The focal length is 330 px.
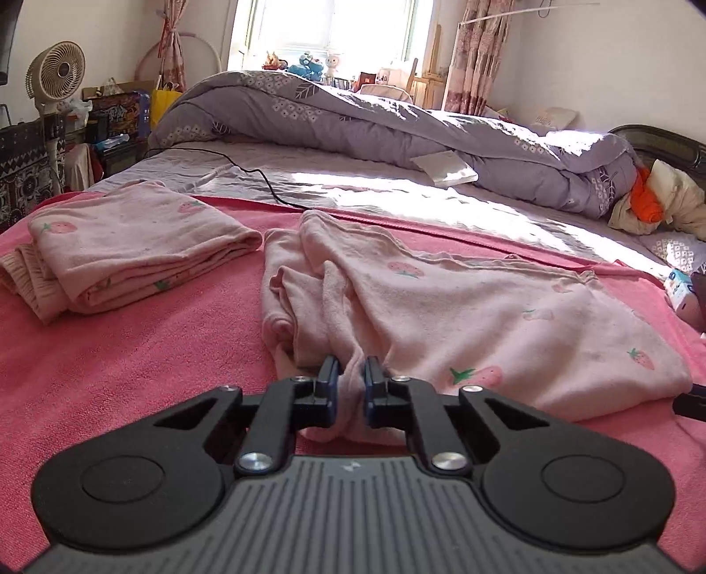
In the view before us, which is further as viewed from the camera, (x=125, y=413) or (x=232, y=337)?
(x=232, y=337)

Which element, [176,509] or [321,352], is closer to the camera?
[176,509]

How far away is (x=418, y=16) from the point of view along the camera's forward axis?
6.899 feet

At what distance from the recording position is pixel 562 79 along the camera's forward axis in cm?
155.6

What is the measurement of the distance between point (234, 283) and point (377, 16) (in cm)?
322.8

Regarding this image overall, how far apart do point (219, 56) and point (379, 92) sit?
1286 mm

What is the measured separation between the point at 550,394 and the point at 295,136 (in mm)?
905

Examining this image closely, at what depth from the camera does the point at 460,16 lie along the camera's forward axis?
1755 millimetres

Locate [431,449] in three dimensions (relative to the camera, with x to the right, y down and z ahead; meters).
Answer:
(0.016, 0.034, 0.063)

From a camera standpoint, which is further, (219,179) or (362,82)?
(362,82)

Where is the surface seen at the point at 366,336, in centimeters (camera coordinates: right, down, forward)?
(0.6, 2.7, 18.2)

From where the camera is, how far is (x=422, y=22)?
1.98 m

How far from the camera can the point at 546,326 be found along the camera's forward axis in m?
0.22

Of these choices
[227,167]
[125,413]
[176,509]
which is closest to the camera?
[176,509]

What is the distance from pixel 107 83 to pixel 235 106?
161.2 cm

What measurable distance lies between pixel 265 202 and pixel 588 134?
127.4 cm

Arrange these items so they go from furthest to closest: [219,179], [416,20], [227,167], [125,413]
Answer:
[416,20] > [227,167] > [219,179] > [125,413]

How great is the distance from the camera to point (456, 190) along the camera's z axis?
2.610 ft

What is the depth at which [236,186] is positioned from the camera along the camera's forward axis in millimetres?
512

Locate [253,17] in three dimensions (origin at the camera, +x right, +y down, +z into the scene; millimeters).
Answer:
(-930, -2483, 2172)

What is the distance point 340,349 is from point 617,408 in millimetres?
205

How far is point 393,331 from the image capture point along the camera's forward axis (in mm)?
179

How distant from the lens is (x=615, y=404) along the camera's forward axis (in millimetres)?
169
